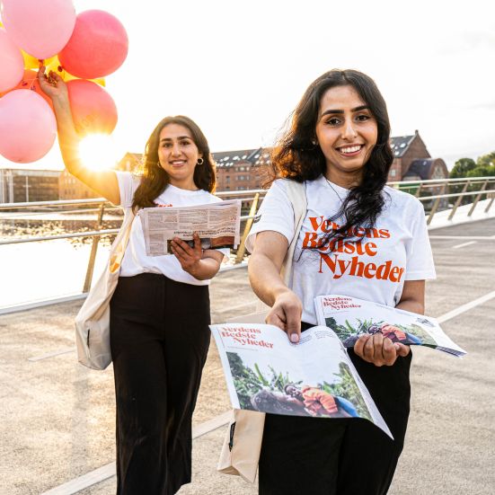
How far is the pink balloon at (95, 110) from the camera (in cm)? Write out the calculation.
Endpoints: (84, 79), (84, 135)
Actual span: about 24.1 cm
Span in the image = 135 - 79 = 56 px
Focal length: about 640 px
Distance from the camera = focal length * actual span / span in the image = 640 * 24.1 / 56 = 275.4 cm
